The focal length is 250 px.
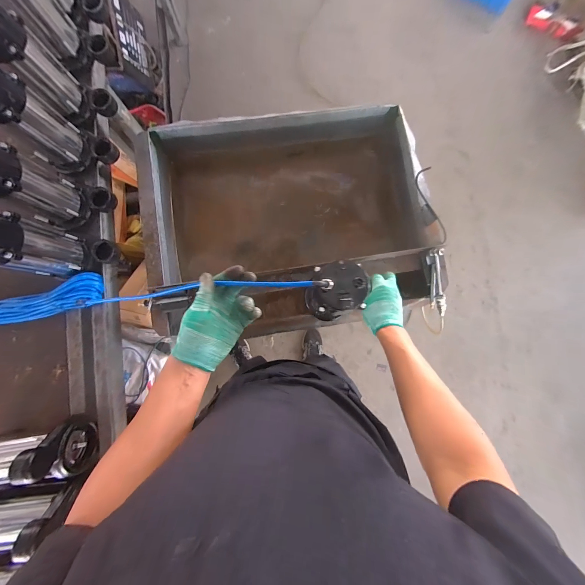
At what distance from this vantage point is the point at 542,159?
1.48 m

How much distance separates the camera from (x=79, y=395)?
59.9 cm

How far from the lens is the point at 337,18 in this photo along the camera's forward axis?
1468 millimetres

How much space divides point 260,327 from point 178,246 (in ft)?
1.21

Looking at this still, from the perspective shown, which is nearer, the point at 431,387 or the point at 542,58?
the point at 431,387

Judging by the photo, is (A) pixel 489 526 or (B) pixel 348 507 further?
(A) pixel 489 526

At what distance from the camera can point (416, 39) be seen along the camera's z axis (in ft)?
4.91

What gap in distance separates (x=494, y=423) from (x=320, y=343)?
1.05 metres

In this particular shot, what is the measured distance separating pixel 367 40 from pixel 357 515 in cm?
213.6

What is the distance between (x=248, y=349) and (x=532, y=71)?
227.7 cm

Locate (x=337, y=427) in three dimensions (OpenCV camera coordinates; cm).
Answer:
(5.9, 17.4, 32.3)

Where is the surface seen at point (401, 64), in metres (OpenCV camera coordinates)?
(0.662, -1.380, 1.510)

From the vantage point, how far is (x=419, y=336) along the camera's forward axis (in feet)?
4.49

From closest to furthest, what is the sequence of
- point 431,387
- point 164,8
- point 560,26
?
1. point 431,387
2. point 164,8
3. point 560,26

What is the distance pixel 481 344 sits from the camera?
1.39 meters

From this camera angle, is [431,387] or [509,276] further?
[509,276]

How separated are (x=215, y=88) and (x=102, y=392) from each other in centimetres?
165.9

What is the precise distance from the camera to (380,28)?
1.47m

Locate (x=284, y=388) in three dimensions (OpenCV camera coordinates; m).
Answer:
(-0.013, 0.154, 0.403)

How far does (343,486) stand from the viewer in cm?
21.6

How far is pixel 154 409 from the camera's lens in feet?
1.14

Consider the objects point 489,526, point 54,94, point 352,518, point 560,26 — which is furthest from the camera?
point 560,26

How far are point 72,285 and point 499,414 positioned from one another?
194.6 cm
